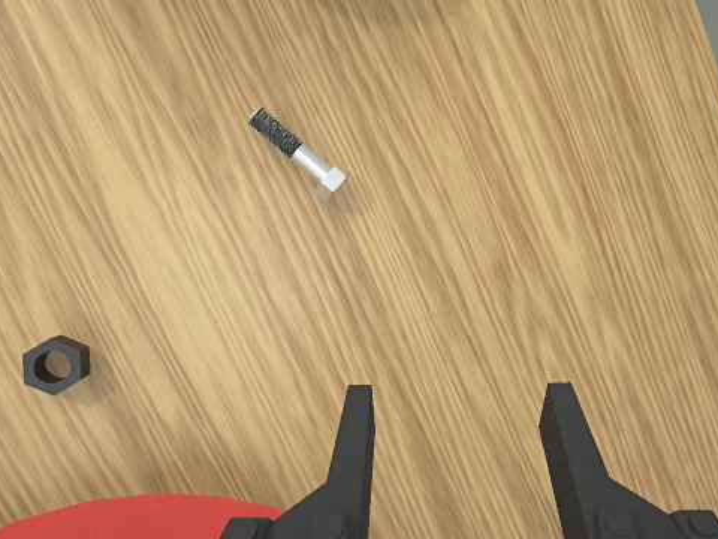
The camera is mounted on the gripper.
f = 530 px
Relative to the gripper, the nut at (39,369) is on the left.
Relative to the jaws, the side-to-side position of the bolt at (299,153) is 5.0 cm to the left.
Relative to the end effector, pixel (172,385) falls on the left.
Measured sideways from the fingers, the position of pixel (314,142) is 4.7 cm to the left.
